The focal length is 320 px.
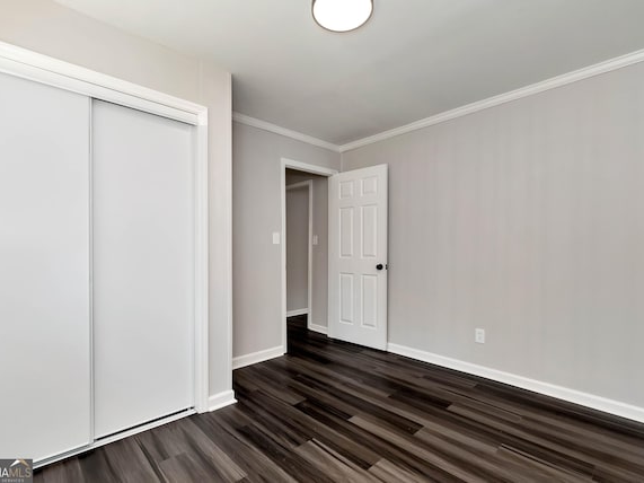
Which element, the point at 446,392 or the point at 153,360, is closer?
the point at 153,360

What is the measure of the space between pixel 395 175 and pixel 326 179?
3.33 ft

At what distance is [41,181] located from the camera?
5.48 ft

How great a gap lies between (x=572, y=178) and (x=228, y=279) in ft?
8.90

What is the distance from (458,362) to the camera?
299cm

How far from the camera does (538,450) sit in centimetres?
182

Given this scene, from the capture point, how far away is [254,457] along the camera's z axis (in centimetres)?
176

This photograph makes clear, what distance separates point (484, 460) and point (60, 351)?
2397 millimetres

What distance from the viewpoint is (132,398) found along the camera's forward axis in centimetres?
200

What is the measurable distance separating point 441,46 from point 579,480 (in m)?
2.56

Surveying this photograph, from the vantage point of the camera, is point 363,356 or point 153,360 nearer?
point 153,360

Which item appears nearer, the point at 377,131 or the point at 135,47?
the point at 135,47

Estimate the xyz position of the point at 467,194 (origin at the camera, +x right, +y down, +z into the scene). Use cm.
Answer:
(137, -44, 297)

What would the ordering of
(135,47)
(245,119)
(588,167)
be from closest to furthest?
(135,47) → (588,167) → (245,119)

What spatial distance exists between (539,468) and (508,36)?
249 cm

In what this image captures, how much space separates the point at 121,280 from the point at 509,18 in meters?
2.77

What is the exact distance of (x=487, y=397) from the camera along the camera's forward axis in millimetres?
2458

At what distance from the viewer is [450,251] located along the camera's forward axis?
3084mm

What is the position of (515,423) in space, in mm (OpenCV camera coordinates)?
(1282, 1204, 2090)

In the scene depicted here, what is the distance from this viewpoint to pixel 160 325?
2.12 m

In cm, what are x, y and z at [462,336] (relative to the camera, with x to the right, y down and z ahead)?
(133, 90, 298)

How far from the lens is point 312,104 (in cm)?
291

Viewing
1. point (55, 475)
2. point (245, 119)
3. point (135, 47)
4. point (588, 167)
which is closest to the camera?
point (55, 475)
